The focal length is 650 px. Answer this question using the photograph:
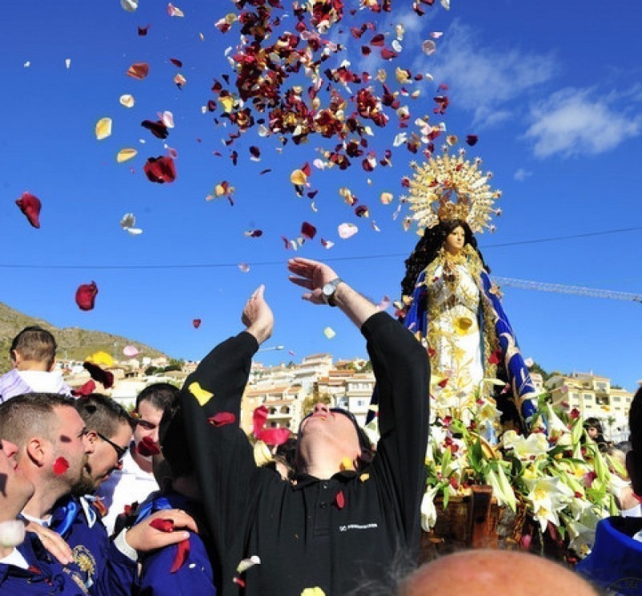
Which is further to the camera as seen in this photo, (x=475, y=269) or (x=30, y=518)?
(x=475, y=269)

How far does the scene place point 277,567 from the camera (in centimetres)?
209

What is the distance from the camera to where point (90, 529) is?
2771 millimetres

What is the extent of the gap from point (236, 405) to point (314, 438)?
1.14 ft

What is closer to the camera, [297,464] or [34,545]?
[34,545]

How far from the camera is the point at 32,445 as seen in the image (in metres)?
2.54

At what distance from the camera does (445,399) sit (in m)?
3.89

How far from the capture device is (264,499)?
90.0 inches

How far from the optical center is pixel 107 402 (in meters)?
3.62

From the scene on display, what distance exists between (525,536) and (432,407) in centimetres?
99

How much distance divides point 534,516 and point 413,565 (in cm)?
189

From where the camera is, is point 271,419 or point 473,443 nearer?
point 473,443

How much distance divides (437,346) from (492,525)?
17.8 feet

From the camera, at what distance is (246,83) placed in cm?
523

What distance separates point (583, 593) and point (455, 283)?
25.0 feet

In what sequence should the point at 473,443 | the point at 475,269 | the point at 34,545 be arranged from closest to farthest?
the point at 34,545 → the point at 473,443 → the point at 475,269

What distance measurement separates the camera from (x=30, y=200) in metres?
3.59

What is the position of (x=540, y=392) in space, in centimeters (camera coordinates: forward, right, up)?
(366, 123, -53)

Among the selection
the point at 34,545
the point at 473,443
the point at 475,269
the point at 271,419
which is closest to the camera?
the point at 34,545

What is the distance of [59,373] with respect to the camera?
5.27 metres

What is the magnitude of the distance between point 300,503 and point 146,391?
6.24ft

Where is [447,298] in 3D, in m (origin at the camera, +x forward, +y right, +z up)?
(8.29, 1.60, -0.01)

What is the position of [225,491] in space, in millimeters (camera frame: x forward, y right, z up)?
(2277, -331, -674)
